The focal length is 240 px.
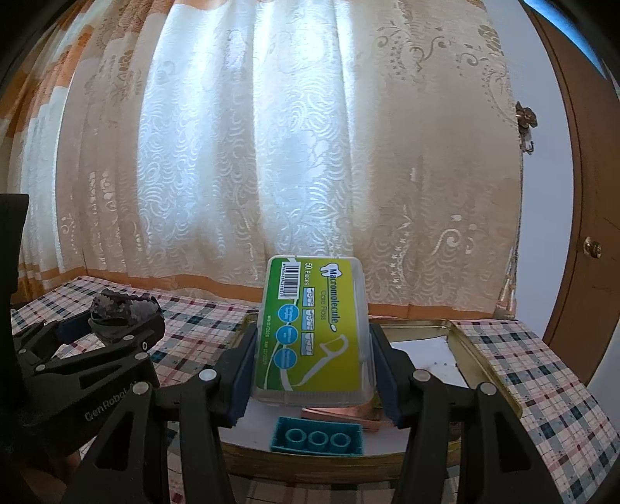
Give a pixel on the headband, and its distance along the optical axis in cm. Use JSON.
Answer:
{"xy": [124, 314], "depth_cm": 12.6}

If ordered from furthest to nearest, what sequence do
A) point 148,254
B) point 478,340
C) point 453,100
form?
point 148,254, point 478,340, point 453,100

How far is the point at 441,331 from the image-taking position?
30.0cm

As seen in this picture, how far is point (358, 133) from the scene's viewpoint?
330 mm

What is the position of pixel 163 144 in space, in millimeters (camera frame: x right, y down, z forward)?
(-288, -237, 347)

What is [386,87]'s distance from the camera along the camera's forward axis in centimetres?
28.3

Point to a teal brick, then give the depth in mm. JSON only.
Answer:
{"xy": [319, 440], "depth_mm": 137}

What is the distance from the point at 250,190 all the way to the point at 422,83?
0.33m

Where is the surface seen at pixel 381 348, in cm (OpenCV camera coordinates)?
(2.8, 3.3, 9.1)

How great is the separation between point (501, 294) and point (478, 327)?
0.381 feet

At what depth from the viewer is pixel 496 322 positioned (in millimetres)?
369

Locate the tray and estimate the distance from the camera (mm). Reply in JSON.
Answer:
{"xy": [481, 360], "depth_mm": 209}

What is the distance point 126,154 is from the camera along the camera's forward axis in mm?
336

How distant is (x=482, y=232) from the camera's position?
32.8 centimetres

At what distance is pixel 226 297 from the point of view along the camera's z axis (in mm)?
435

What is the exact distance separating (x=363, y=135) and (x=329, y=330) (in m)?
0.33

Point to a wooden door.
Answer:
[593, 232]

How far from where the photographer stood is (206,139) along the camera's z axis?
0.35 m

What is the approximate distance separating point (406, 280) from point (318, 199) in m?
0.20

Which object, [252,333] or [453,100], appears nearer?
[252,333]

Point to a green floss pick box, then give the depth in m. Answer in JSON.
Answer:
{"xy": [314, 325], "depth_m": 0.102}

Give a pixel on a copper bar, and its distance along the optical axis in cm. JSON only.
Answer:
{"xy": [341, 413], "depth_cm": 18.4}

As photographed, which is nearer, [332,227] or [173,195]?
[332,227]
